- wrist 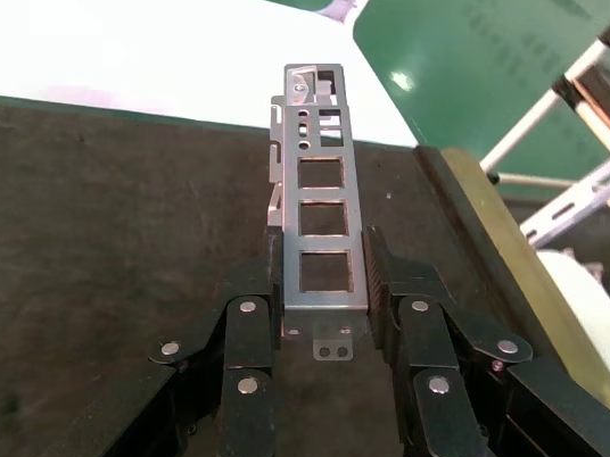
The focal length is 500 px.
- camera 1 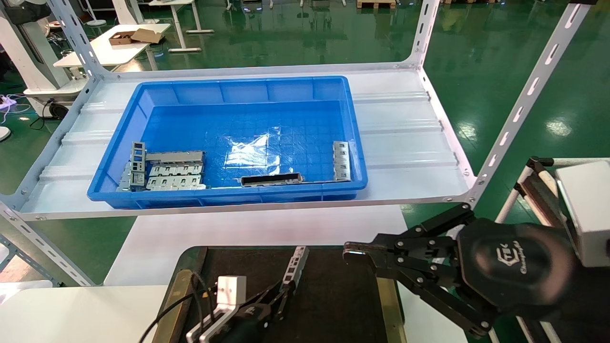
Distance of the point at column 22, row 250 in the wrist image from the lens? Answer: From the lens, the point at column 22, row 250 in the wrist image is about 21.1 centimetres away.
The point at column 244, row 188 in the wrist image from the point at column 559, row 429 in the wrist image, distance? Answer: The estimated distance from the point at column 559, row 429 in the wrist image to the point at column 244, row 188 in the wrist image is 23.1 centimetres.
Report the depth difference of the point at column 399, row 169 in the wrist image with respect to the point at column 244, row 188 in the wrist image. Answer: Seen from the camera, the point at column 399, row 169 in the wrist image lies further off than the point at column 244, row 188 in the wrist image by about 8.2 centimetres.
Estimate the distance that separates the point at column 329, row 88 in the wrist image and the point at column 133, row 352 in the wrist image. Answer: The point at column 133, row 352 in the wrist image lies at a distance from the point at column 329, row 88 in the wrist image of about 13.8 centimetres.
